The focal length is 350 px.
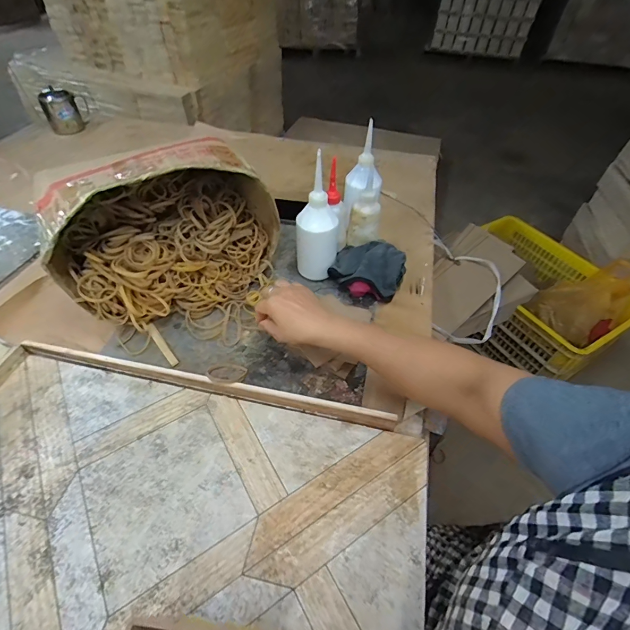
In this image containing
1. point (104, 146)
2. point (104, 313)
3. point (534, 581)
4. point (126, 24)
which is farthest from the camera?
point (126, 24)

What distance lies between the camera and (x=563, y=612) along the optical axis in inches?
7.59

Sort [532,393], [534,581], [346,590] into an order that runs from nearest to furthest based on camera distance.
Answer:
[534,581] → [532,393] → [346,590]

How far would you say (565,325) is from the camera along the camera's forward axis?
1156mm

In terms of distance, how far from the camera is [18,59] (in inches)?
68.04

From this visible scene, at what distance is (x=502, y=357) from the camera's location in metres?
1.31

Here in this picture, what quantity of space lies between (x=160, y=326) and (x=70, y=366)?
0.439 feet

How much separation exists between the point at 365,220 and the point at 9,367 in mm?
604

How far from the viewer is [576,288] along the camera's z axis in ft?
3.93

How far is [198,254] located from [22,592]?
0.45 meters

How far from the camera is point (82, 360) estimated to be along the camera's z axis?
51.8 cm

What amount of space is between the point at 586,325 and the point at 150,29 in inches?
78.68

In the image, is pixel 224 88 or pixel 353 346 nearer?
pixel 353 346

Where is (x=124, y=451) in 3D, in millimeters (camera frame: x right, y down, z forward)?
(-239, 171, 440)

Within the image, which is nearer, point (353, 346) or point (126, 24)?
point (353, 346)

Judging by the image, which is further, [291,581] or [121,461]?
[121,461]

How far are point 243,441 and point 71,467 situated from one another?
20.6cm

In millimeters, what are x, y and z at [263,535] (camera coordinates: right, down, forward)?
(-57, 241, 382)

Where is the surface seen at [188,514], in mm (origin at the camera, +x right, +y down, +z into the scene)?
(-143, 226, 396)

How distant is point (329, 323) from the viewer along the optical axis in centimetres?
43.6

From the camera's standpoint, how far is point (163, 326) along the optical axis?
57.0 centimetres

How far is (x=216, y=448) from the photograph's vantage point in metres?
0.44

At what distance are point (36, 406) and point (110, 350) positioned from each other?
11.2 centimetres
